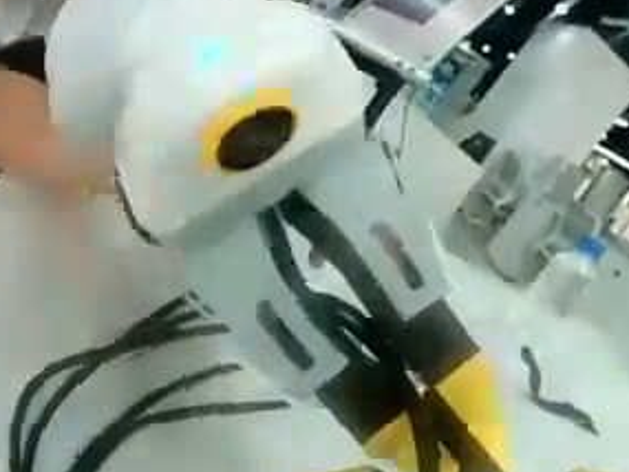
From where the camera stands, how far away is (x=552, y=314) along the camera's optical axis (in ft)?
1.577

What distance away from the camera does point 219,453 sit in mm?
187

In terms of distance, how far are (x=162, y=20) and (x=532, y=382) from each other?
407mm

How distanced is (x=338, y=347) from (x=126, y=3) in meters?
0.118

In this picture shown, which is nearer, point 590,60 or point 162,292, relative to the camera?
point 162,292

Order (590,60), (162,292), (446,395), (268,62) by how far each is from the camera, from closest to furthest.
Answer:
(268,62)
(446,395)
(162,292)
(590,60)

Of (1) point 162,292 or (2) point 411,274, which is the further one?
(1) point 162,292

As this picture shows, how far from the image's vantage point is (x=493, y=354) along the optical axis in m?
0.417

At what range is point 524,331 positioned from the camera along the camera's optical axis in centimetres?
50.9

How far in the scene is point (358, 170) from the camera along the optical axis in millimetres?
159

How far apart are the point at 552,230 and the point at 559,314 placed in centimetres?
321.4

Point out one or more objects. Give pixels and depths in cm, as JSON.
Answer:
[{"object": "loose dark strip", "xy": [546, 395], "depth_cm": 38.7}]

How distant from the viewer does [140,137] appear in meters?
0.109

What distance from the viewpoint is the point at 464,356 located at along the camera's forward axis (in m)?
0.138

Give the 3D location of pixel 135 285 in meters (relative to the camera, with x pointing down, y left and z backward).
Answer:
(0.027, 0.107, -0.260)

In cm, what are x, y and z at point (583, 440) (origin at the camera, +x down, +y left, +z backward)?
(19.0, -23.0, -34.2)

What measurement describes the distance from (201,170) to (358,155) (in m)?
0.064

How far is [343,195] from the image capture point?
0.516ft
